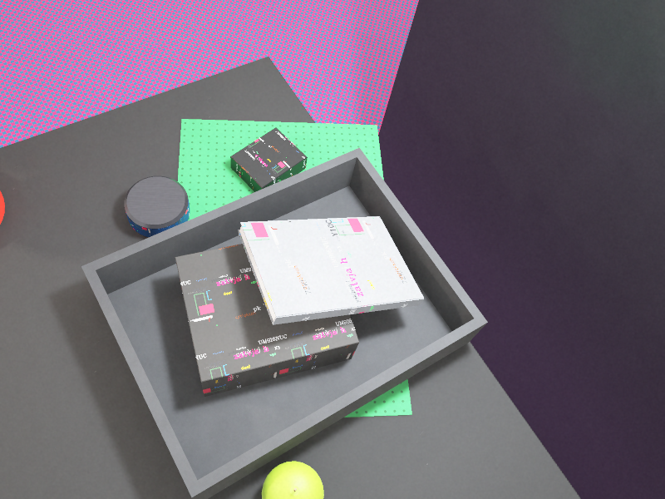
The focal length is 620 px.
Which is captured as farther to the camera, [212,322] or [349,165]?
[349,165]

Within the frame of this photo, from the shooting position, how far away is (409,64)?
1.27m

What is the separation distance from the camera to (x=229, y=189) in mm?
904

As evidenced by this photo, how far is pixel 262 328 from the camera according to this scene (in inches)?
29.04

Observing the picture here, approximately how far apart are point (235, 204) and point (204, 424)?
278 mm

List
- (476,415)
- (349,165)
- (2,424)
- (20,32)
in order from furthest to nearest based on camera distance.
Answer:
(20,32) > (349,165) > (476,415) > (2,424)

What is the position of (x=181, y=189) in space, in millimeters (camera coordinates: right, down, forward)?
(-208, -83, 853)

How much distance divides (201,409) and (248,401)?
2.22 inches

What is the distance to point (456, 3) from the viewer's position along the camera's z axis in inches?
42.03

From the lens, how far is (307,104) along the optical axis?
191.0 centimetres

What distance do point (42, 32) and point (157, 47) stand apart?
0.35m

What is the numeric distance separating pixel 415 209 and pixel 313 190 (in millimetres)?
661

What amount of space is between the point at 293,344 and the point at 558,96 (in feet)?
1.88

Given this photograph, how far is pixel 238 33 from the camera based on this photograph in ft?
6.60

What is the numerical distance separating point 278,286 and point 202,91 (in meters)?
0.43

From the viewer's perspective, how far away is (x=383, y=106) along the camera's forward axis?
1945 mm

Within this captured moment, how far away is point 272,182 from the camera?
0.89 meters

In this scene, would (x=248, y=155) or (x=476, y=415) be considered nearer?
(x=476, y=415)

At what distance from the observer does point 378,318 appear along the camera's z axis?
2.735ft

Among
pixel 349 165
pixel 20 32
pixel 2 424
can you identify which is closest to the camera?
pixel 2 424

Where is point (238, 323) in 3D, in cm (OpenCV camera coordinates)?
(-11.1, 8.8, 73.7)

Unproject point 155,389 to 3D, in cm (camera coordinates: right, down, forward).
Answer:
(-21.6, 17.0, 75.3)

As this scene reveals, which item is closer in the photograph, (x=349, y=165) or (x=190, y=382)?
(x=190, y=382)
